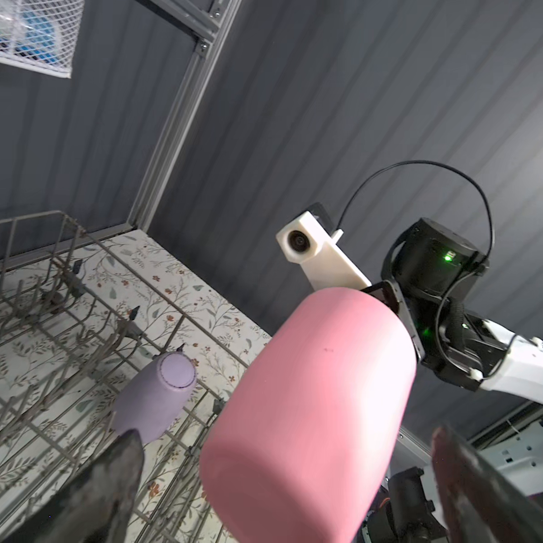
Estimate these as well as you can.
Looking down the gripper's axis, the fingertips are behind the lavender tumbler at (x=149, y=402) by 0.192 meters.
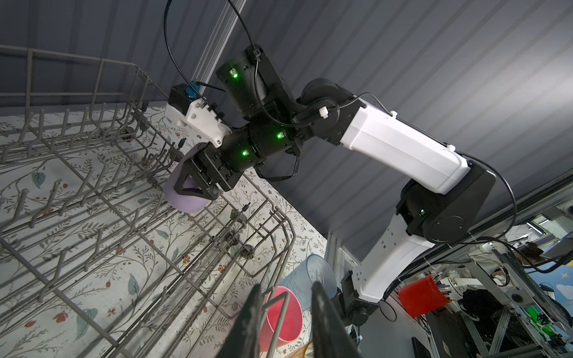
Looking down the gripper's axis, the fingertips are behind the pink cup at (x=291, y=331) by 0.137 meters.
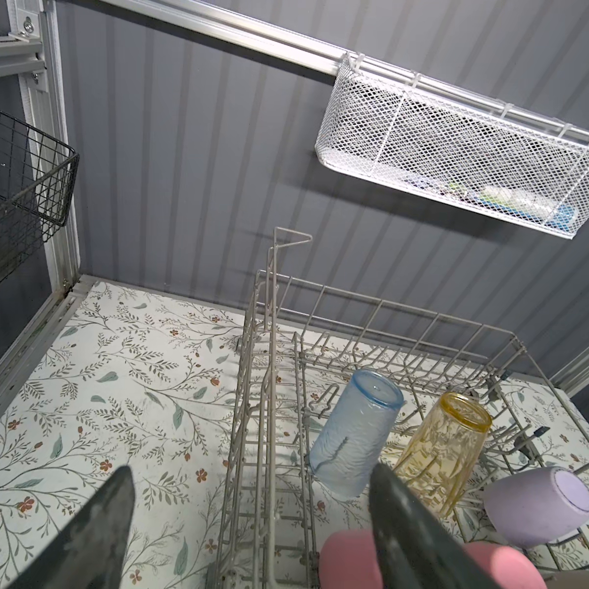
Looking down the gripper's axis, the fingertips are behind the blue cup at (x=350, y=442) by 0.226 meters.
